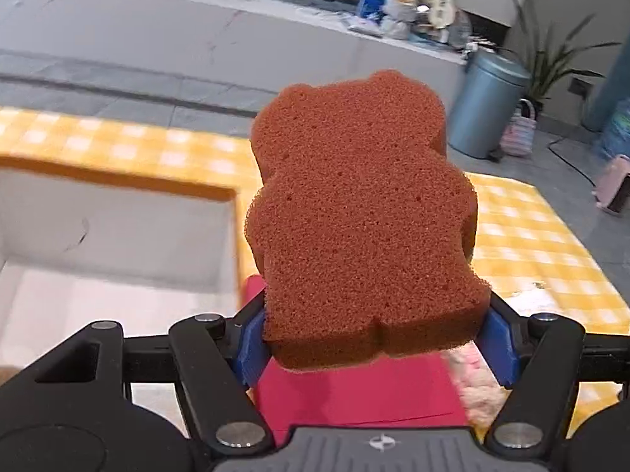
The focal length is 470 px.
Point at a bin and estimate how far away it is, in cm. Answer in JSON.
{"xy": [486, 102], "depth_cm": 183.7}
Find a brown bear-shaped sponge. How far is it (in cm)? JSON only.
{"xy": [363, 220], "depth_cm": 12.7}
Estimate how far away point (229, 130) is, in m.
1.46
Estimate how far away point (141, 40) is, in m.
1.52
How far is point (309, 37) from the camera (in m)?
1.70
